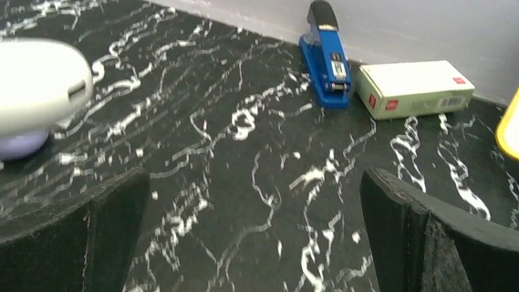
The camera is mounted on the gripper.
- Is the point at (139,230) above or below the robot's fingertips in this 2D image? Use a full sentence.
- The point at (139,230) appears below the robot's fingertips in the 2D image.
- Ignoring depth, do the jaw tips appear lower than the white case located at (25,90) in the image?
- Yes.
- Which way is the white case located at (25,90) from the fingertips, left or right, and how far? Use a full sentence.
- Centering the tool tip on the white case located at (25,90) calls for a sideways translation of 6.2 cm left.
